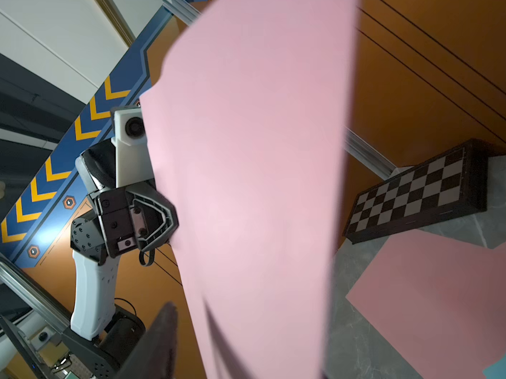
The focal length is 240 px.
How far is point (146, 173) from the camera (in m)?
0.27
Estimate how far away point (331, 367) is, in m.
0.50
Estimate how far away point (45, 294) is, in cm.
81.3
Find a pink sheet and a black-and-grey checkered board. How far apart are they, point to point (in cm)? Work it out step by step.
Pink sheet: at (450, 297), depth ≈ 38.4 cm
Black-and-grey checkered board: at (429, 187), depth ≈ 51.9 cm
Offset across the image ≈ 17.9 cm
Depth offset = 51.9 − 38.4 = 13.5 cm
Straight-line distance = √(offset across the image² + depth offset²) = √(17.9² + 13.5²) = 22.4 cm
